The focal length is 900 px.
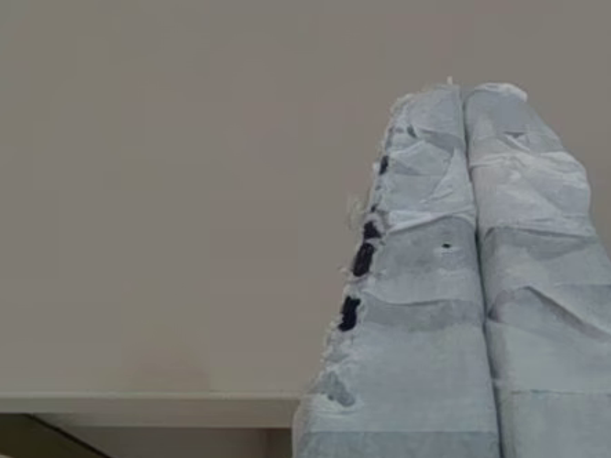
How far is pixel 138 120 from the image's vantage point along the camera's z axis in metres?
0.26

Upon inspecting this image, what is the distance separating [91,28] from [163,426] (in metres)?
0.12

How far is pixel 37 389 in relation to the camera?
23.0 cm

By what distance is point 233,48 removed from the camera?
0.874 feet

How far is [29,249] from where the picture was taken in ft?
0.81

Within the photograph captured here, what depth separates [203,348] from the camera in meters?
0.23

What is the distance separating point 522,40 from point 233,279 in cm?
10.7

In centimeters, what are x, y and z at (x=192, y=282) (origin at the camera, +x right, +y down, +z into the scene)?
(-2.8, 1.3, 23.6)

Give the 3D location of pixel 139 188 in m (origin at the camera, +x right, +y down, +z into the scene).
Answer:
(-0.045, -0.012, 0.251)

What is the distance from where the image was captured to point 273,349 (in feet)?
0.74

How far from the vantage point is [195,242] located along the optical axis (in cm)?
24.1

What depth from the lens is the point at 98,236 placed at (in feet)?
0.81

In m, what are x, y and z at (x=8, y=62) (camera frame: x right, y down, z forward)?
(-0.089, -0.051, 0.276)

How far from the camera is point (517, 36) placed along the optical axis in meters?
0.25
